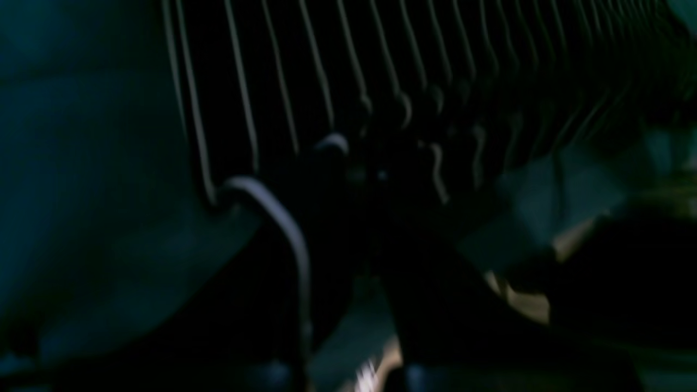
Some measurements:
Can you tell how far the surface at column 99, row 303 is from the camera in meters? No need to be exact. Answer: 0.14
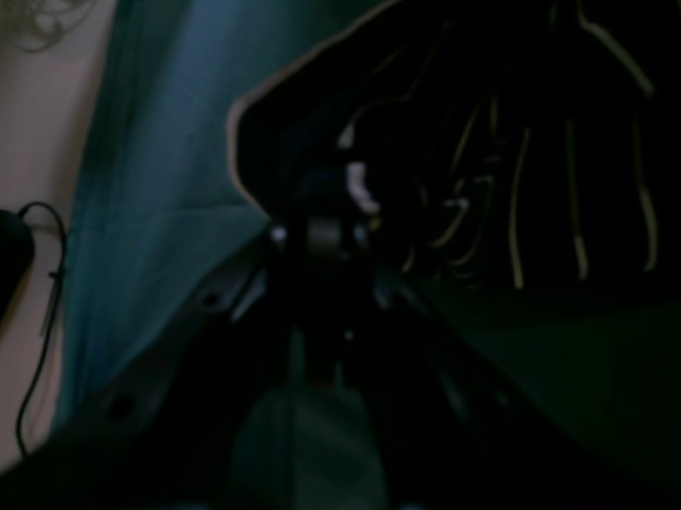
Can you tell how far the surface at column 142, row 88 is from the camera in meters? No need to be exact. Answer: 0.32
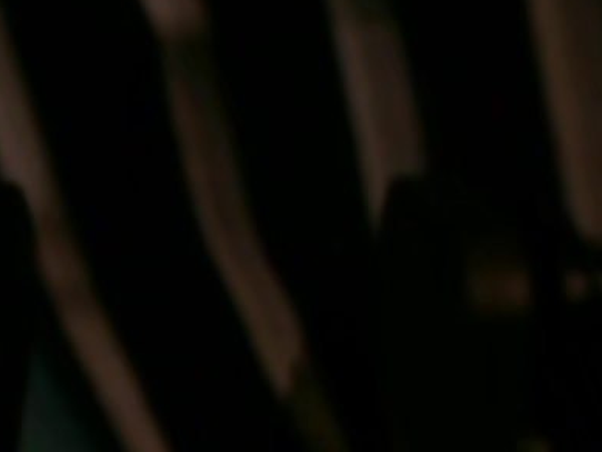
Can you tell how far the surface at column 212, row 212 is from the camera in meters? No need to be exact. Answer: 0.13
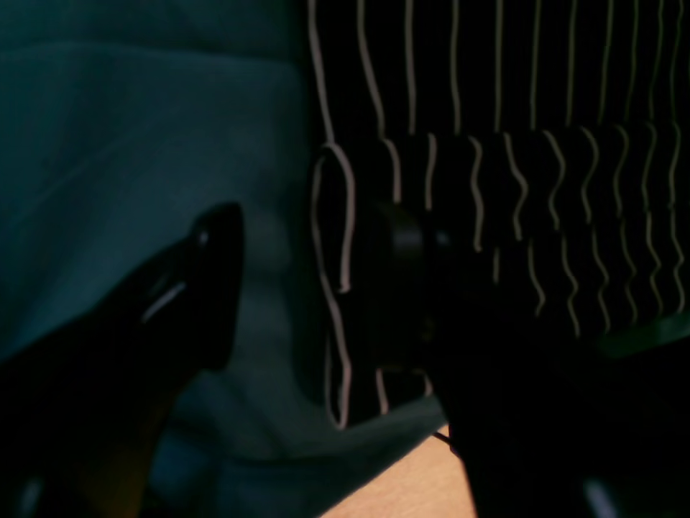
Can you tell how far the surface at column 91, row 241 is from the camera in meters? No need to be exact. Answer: 0.14
